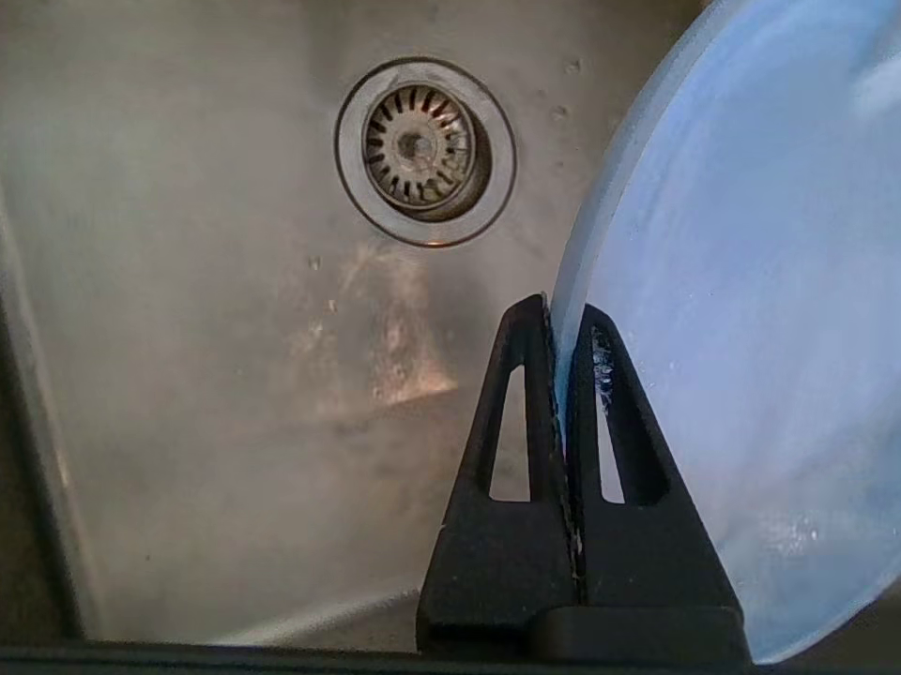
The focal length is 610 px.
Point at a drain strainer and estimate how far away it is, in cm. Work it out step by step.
Location: (423, 127)
Edges: (382, 67), (468, 238)
Span in the image = sqrt((468 - 382)**2 + (238 - 67)**2) = 191 px
True span ~ 11.9 cm
Distance = focal length * true span / span in the image = 610 * 11.9 / 191 = 38.0 cm
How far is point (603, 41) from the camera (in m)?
0.436
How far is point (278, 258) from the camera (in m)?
0.363
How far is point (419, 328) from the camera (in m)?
0.397
